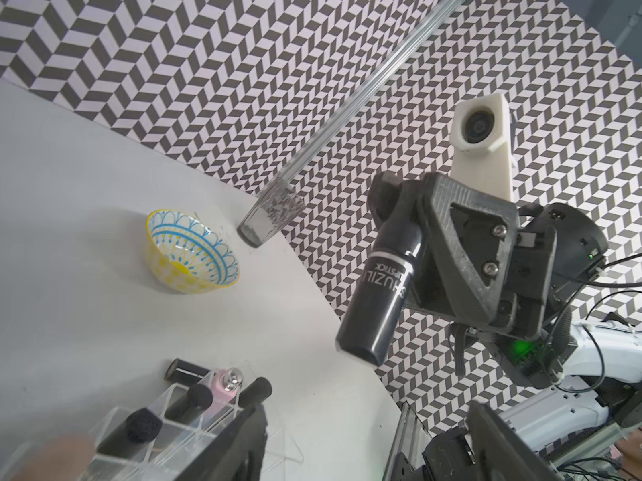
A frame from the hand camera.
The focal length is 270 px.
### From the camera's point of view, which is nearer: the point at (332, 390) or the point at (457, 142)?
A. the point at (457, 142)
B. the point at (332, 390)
A. the point at (457, 142)

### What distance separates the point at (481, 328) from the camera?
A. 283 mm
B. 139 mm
B. 139 mm

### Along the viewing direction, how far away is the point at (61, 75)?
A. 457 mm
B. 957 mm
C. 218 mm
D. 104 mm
A. 457 mm

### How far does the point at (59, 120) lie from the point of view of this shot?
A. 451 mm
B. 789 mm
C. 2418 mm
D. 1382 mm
A. 451 mm

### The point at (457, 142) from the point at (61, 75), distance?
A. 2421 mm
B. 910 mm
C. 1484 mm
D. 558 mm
D. 558 mm

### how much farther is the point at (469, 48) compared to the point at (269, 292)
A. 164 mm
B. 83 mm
A. 164 mm

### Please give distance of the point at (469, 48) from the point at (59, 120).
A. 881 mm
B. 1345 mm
A. 881 mm

